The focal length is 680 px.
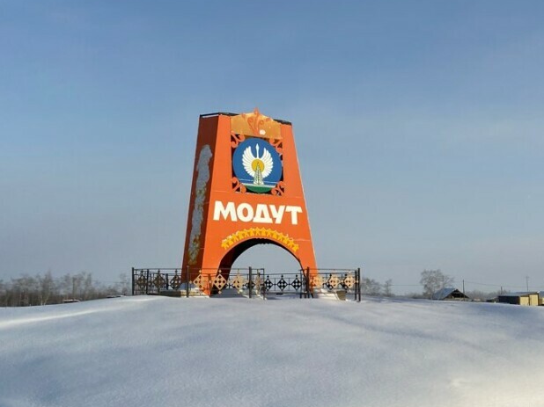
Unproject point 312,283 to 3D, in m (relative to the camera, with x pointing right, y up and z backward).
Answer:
(1.30, -2.58, -21.70)

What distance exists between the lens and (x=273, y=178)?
74.0 feet

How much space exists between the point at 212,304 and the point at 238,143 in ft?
23.6

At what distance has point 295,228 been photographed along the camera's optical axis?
22631mm

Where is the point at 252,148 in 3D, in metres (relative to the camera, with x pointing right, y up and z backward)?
(-0.62, 1.81, -22.40)

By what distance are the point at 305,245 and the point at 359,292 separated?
111 inches

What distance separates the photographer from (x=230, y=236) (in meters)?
21.5

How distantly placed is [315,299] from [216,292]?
313cm

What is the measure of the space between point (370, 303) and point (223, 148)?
725 cm

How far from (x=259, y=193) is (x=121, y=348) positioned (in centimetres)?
1112

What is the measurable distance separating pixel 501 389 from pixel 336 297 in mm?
11379

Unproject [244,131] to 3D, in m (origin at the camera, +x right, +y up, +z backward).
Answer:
(-0.88, 2.35, -22.30)

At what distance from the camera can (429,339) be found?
39.4 feet

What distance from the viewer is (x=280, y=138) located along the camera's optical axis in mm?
23011

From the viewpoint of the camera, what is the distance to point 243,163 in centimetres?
2208

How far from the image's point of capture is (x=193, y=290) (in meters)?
20.2

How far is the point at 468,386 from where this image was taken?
9.81 m

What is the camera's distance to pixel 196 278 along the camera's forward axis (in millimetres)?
20799
